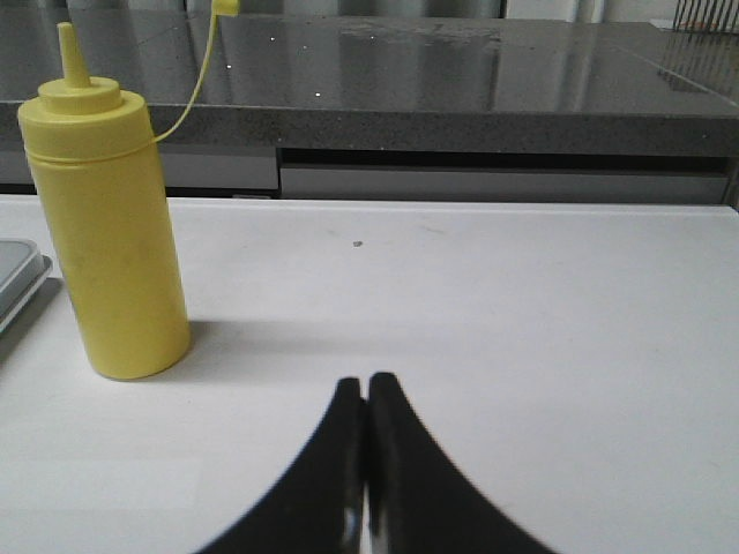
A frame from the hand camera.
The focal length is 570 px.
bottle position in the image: (110,253)
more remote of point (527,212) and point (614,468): point (527,212)
